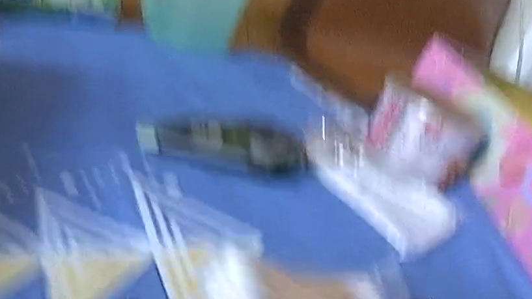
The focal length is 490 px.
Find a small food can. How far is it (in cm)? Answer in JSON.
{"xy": [420, 136], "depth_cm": 32.6}
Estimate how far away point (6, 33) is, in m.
0.31
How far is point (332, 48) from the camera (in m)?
0.55
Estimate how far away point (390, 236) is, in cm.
26.9
